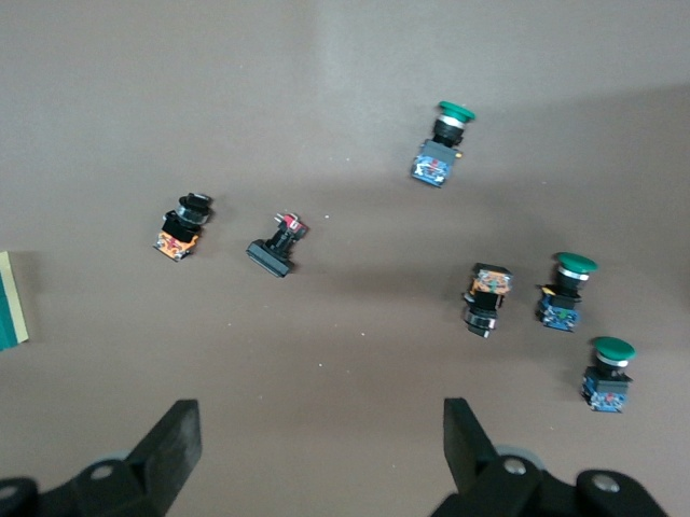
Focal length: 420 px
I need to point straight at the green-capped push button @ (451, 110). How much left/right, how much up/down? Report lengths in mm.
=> Just 112 millimeters right and 174 millimeters up.
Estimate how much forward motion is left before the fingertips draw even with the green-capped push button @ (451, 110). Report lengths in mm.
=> Around 253 millimeters forward.
